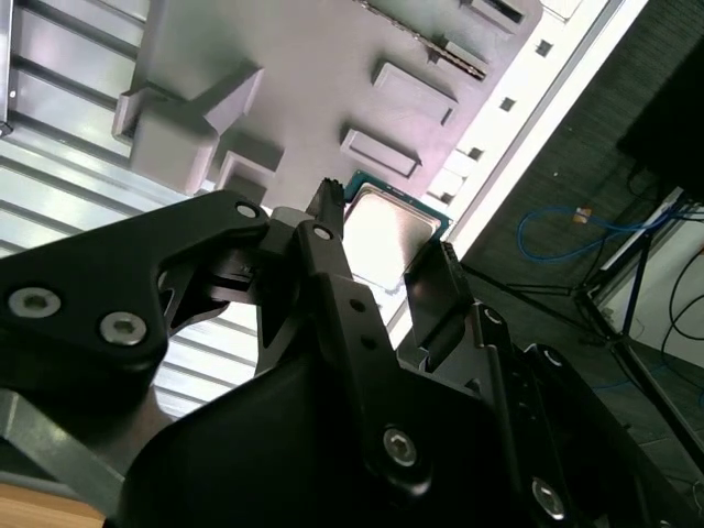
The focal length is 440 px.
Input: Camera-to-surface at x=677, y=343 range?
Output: Estimated at 1388 mm.
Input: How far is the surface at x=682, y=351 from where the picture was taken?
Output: It's roughly 1408 mm from the lens.
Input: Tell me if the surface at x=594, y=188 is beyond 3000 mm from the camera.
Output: no
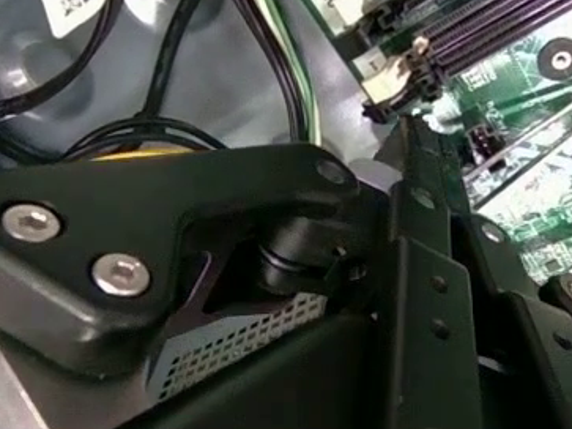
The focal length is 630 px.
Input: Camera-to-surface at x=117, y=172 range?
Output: Estimated at 90 mm.
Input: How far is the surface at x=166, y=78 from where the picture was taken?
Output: It's roughly 185 mm from the lens.
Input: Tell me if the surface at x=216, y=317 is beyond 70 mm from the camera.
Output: yes
